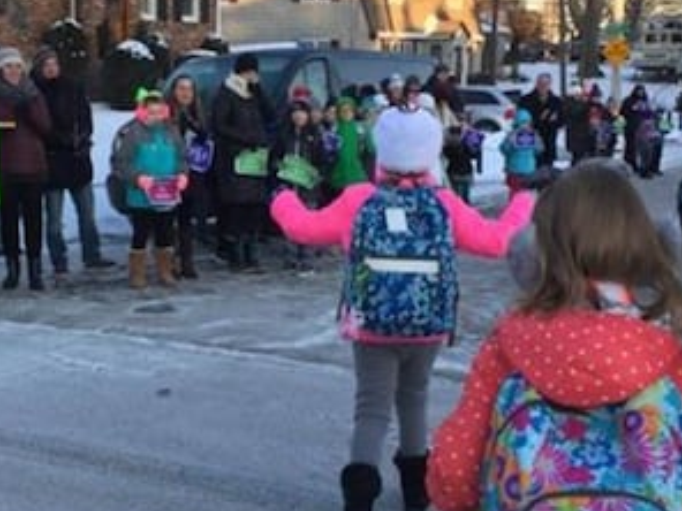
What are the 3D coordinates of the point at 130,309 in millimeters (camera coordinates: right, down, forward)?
(-1534, 395, 9588)

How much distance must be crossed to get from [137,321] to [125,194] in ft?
5.82

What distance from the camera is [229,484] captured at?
572 centimetres

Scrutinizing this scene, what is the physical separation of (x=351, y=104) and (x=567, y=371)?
10.1 meters

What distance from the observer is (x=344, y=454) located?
6191 millimetres

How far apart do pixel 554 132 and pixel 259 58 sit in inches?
346

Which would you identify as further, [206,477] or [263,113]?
[263,113]

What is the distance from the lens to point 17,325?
348 inches

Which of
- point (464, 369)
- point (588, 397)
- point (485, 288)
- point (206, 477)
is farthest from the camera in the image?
point (485, 288)

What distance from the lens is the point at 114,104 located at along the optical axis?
101ft

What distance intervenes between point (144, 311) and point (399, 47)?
4758 centimetres

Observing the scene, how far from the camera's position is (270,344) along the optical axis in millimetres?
8525

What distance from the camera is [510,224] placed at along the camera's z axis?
474cm

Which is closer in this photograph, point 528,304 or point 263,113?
point 528,304

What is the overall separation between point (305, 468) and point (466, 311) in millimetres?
4199

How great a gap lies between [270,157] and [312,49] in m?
3.23

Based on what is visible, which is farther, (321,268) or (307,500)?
(321,268)

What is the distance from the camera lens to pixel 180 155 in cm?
1072

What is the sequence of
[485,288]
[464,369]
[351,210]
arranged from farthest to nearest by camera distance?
[485,288] → [464,369] → [351,210]

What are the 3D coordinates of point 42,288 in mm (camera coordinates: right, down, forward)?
(-2349, 264, 10338)

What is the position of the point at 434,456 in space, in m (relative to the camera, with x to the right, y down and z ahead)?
(0.20, 0.43, 2.84)

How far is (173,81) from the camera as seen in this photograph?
41.7 feet

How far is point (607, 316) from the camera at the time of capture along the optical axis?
2.66 meters
